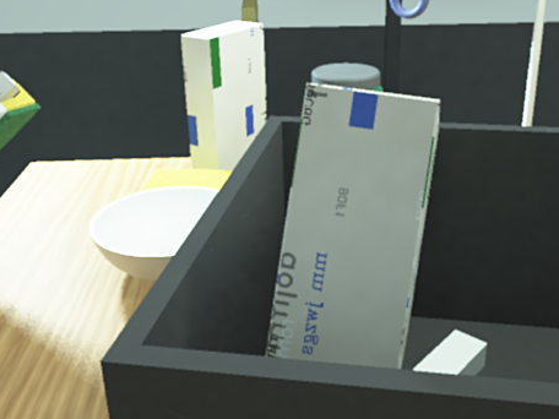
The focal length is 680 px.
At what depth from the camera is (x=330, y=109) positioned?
0.30m

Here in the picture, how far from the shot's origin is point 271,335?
311 millimetres

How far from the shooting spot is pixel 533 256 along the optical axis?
20.49 inches

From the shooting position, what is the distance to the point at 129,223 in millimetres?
689

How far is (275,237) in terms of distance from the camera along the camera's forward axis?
20.36 inches

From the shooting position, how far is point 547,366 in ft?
1.65

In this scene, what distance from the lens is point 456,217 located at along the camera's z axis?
1.703 feet

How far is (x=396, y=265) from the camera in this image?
0.30 meters

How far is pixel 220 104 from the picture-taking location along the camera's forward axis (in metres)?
0.76
